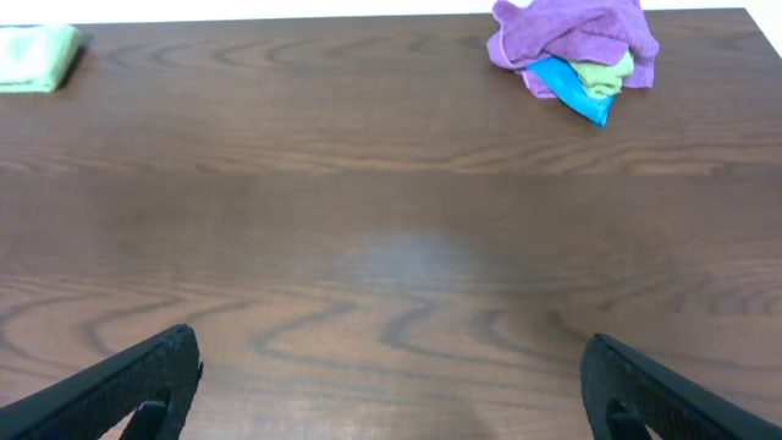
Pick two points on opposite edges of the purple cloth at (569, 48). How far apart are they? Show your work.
Physical size ≈ 22.1 cm
Endpoints: (489, 48), (657, 48)
Size in the image = 657 − 489 = 168 px
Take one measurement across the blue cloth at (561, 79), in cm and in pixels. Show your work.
Physical size ≈ 12.1 cm
Endpoints: (536, 61), (607, 113)
Size in the image = √((607 − 536)² + (113 − 61)²) = 88 px
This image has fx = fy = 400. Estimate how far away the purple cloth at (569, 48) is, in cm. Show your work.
Depth = focal length × physical size / size in the image = 400 × 22.1 / 168 = 52.6 cm
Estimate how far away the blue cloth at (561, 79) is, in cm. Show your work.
Depth = focal length × physical size / size in the image = 400 × 12.1 / 88 = 55.0 cm
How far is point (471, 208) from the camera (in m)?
0.482
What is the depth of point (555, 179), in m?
0.497
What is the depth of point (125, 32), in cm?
71.5
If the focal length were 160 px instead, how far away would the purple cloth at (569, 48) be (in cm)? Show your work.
Depth = focal length × physical size / size in the image = 160 × 22.1 / 168 = 21.0 cm
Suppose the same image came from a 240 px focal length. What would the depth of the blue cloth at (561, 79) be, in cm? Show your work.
Depth = focal length × physical size / size in the image = 240 × 12.1 / 88 = 33.0 cm
